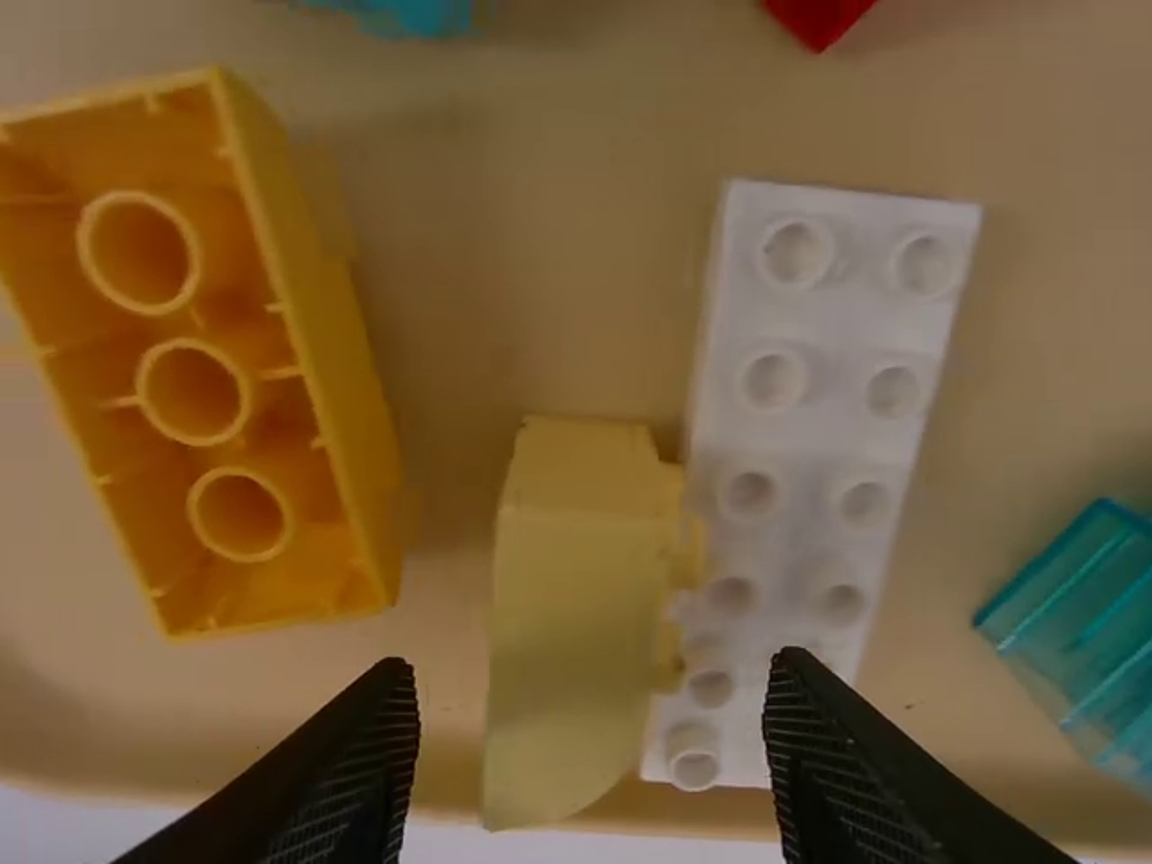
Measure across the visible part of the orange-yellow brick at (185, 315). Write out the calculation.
Actual span: about 6.6 cm
Opposite edges: (124, 88), (269, 627)
Apparent span = sqrt((269 - 124)^2 + (627 - 88)^2) = 558 px
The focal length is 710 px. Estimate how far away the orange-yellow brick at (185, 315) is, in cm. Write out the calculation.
Distance = focal length * actual span / apparent span = 710 * 6.6 / 558 = 8.4 cm
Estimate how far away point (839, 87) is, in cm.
9.2
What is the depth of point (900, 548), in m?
0.117
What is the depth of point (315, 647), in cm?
12.1
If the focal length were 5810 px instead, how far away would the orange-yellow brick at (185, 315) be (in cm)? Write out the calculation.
Distance = focal length * actual span / apparent span = 5810 * 6.6 / 558 = 68.7 cm
